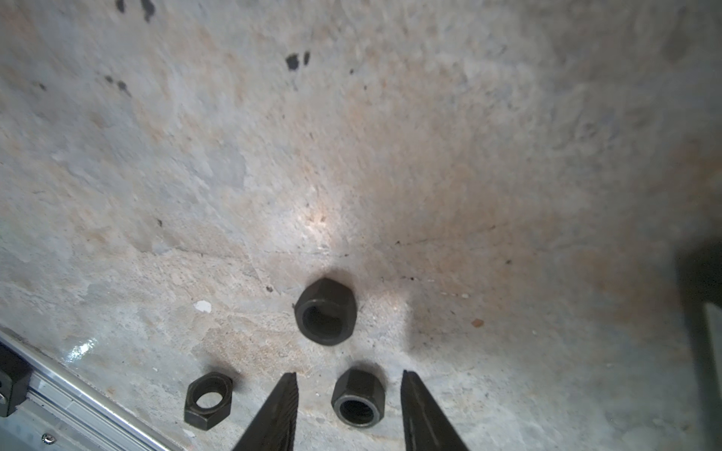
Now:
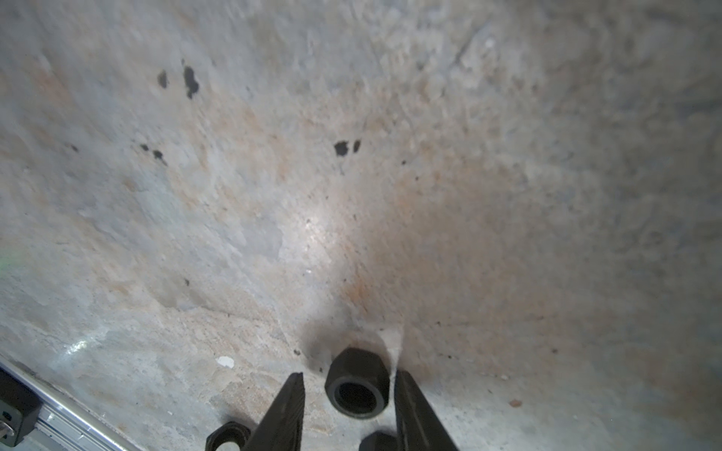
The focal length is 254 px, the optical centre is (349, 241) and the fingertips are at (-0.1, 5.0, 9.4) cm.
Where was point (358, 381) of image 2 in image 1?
[324, 307]
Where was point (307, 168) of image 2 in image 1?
[262, 86]
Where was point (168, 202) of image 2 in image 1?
[135, 136]
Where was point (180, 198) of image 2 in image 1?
[146, 131]
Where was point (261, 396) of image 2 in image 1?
[239, 341]
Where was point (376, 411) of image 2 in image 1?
[343, 335]
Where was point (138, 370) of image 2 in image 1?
[121, 325]
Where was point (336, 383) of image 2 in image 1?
[303, 307]
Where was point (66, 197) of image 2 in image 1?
[38, 141]
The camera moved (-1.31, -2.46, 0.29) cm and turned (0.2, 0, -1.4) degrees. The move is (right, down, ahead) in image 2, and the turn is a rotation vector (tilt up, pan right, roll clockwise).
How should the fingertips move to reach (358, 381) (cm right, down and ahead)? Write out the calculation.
In image 1: (324, 307)
Lens distortion: small
Without the rotation = (324, 307) rotated by (-0.2, 0, 1.4) degrees = (322, 307)
Shift in y = 307 - 381 = -74 px
Pixels from centre = 307 - 241 = 66 px
Depth = (focal length · move down - pixels from centre · move ahead) / shift = (254 · (-2.46) - 66 · 0.29) / (-74) = (-624.84 - 19.14) / (-74) = -643.98 / (-74) = 8.7 cm
Right of the camera ≈ 0.3 cm
Down from the camera ≈ 4.5 cm
From the fingertips = (right, down, depth) - fingertips = (0.3, 4.5, 8.7) - (-0.1, 5.0, 9.4) = (0.4, -0.5, -0.7) cm
Would the fingertips close on that exact spot? yes
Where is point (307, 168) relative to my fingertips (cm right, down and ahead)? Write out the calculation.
In image 1: (262, 86)
Lens distortion: small
Without the rotation = (262, 86) rotated by (-0.2, 0, 1.4) degrees = (266, 85)
Shift in y = 85 - 168 = -83 px
Pixels from centre = 85 - 241 = -156 px
Depth = (focal length · move down - pixels from centre · move ahead) / shift = (254 · (-2.46) - (-156) · 0.29) / (-83) = (-624.84 - (-45.24)) / (-83) = -579.6 / (-83) = 7.0 cm
Right of the camera = (x - centre x) · depth / focal length = (307 - 349) · 7.0 / 254 = -1.2 cm
Down from the camera = (y - centre y) · depth / focal length = (168 - 241) · 7.0 / 254 = -2.0 cm
From the fingertips = (right, down, depth) - fingertips = (-1.2, -2.0, 7.0) - (-0.1, 5.0, 9.4) = (-1.1, -7.0, -2.4) cm
Would the fingertips close on that exact spot? no
